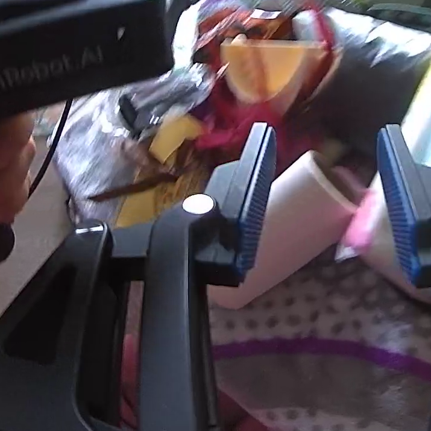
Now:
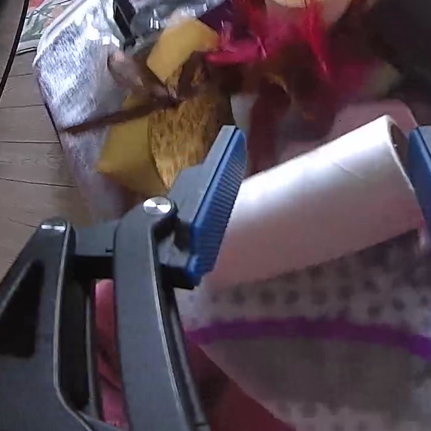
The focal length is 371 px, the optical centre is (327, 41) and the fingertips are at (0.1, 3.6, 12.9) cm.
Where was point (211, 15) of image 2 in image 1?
[197, 110]
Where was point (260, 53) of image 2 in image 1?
[233, 139]
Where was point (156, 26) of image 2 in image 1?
[155, 121]
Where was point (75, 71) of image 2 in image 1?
[87, 157]
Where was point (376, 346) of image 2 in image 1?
[341, 358]
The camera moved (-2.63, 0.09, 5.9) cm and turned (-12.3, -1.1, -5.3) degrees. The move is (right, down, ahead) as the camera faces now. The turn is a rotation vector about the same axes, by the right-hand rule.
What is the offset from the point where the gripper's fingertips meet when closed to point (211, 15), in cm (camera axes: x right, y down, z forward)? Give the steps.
Same point in image 1: (197, 110)
Lens distortion: small
Corrected for the turn = (197, 110) rotated by (12.3, 1.1, 5.3) degrees = (205, 18)
Shift in x = 205 - 211 = -6 px, too small to triangulate
Estimated depth ≈ 19.2 cm
Right of the camera ≈ -6.2 cm
Down from the camera ≈ -1.4 cm
Offset = (right, down, depth) - fingertips = (-6.2, -1.4, 19.2) - (0.1, 3.6, 12.9) = (-6.3, -5.0, 6.3) cm
Is that point where the fingertips would close? no
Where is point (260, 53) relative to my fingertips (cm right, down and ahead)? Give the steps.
Same point in image 1: (233, 139)
Lens distortion: too large to triangulate
Estimated depth ≈ 17.6 cm
Right of the camera = (x - centre x) · depth / focal length = (260 - 327) · 17.6 / 371 = -3.2 cm
Down from the camera = (y - centre y) · depth / focal length = (53 - 41) · 17.6 / 371 = 0.6 cm
Offset = (right, down, depth) - fingertips = (-3.2, 0.6, 17.6) - (0.1, 3.6, 12.9) = (-3.3, -3.0, 4.7) cm
Is that point where the fingertips would close? no
